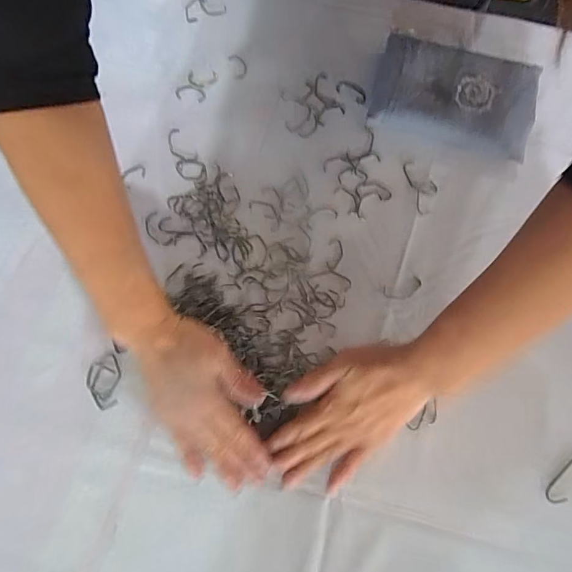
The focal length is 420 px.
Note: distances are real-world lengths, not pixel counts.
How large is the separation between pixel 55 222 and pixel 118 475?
0.220 m

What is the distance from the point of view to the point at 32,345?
0.422m

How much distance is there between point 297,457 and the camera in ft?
1.177

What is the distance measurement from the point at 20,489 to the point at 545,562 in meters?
0.442

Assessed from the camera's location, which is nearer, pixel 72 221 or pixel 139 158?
pixel 72 221

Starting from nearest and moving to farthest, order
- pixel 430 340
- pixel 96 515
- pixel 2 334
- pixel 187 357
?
pixel 430 340 → pixel 187 357 → pixel 96 515 → pixel 2 334

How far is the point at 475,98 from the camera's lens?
15.35 inches

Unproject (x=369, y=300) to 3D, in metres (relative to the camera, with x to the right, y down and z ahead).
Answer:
(0.082, 0.013, 0.393)

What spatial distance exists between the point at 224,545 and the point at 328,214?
1.013ft

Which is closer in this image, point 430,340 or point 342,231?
point 430,340

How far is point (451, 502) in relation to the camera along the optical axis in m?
0.348

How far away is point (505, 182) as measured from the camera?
1.316 feet

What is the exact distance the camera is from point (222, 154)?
44.1cm

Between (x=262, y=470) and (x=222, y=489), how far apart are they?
4.2 centimetres

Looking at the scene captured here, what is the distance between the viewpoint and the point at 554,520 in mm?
333

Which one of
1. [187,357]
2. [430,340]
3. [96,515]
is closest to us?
[430,340]

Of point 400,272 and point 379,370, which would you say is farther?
point 400,272

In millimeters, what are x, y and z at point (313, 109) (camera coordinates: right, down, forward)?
(32, -193, 444)

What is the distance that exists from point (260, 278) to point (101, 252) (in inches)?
5.42

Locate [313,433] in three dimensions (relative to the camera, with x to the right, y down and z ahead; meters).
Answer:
(0.025, 0.122, 0.350)

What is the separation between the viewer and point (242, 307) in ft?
1.335

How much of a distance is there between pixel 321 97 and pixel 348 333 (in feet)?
0.849

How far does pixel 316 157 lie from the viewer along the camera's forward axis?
431 mm
